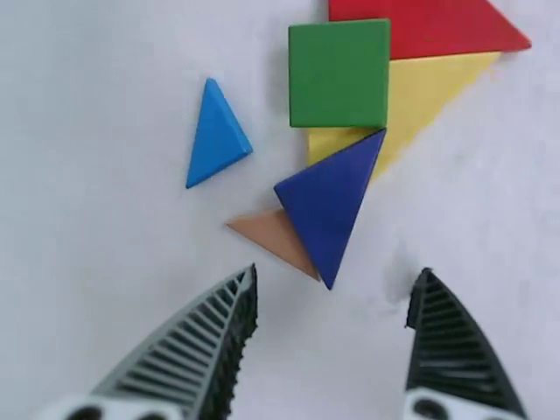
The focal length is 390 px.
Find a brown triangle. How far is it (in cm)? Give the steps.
Pixel: (263, 234)
Opposite edges: (272, 253), (290, 222)
Size in the image = sqrt((290 - 272)**2 + (253 - 222)**2) = 36 px
Physical size ~ 1.6 cm
Depth = focal length * physical size / size in the image = 390 * 1.6 / 36 = 17.3 cm
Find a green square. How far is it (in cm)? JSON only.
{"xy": [340, 73], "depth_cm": 13.7}
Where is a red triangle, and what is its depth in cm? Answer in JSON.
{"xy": [424, 26], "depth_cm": 13.7}
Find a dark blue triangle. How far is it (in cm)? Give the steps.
Pixel: (332, 197)
Opposite edges: (279, 182), (359, 210)
Size in the image = sqrt((359 - 279)**2 + (210 - 182)**2) = 85 px
Physical size ~ 3.3 cm
Depth = focal length * physical size / size in the image = 390 * 3.3 / 85 = 15.1 cm
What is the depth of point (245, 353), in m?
0.194
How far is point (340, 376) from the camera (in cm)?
18.3
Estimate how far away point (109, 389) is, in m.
0.081
